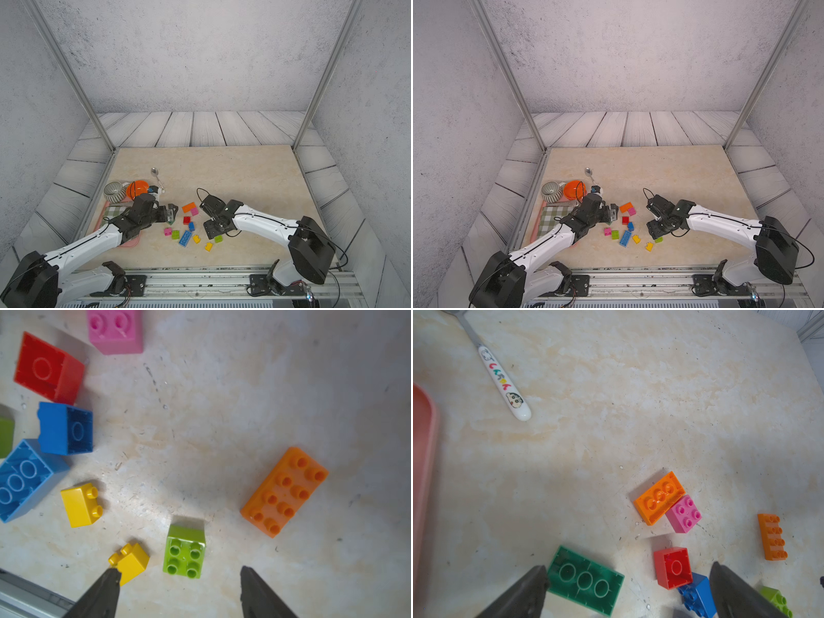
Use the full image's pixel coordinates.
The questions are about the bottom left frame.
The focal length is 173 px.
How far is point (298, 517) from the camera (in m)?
0.145
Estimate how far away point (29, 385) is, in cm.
11.9
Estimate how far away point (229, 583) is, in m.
0.162
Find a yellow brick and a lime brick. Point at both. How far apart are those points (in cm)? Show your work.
Yellow brick: at (130, 562), depth ≈ 14.8 cm
Lime brick: at (184, 551), depth ≈ 13.7 cm
Gap across the image ≈ 4.8 cm
Depth gap = 14.8 - 13.7 = 1.1 cm
Straight-line distance = √(gap across the image² + depth gap²) = √(4.8² + 1.1²) = 4.9 cm
